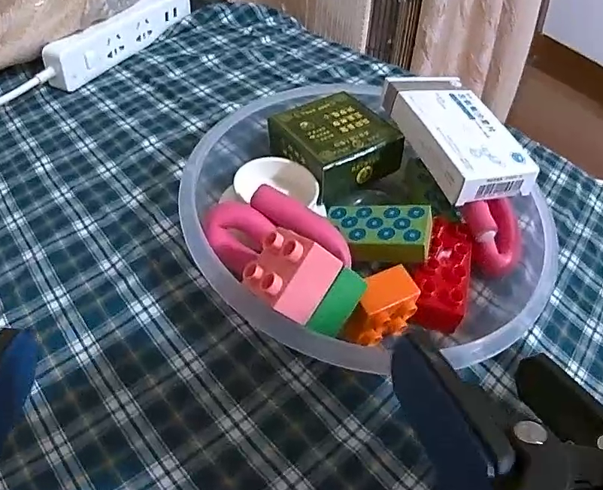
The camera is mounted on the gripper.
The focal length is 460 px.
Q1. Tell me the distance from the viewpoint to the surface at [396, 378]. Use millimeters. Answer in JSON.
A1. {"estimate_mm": 116}

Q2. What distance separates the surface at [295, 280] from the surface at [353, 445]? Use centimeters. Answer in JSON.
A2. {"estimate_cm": 8.2}

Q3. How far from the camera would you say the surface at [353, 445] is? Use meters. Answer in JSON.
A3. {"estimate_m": 0.196}

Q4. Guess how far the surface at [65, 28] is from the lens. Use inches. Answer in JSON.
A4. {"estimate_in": 13.3}

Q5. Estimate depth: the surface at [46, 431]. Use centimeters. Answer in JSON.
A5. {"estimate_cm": 18.0}

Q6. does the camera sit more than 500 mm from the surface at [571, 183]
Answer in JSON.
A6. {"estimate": false}

